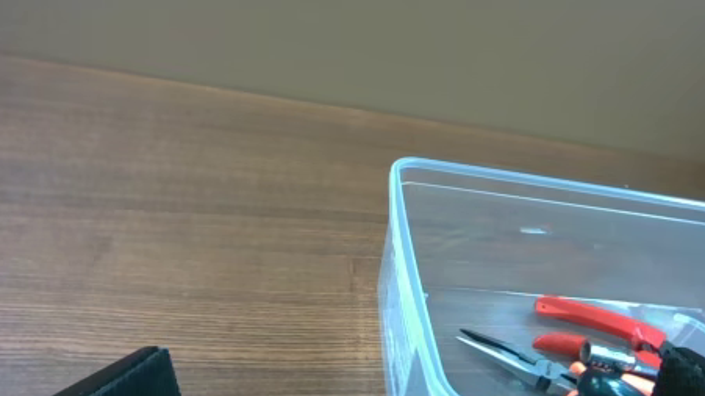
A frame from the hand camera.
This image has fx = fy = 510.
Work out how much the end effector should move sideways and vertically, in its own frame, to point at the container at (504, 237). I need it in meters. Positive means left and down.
[-0.060, 0.112]
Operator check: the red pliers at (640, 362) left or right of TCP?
right
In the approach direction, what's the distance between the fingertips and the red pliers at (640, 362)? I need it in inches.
7.0
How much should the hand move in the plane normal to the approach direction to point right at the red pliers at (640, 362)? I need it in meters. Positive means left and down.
[-0.146, 0.174]
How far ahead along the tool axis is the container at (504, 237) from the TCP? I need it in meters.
0.237
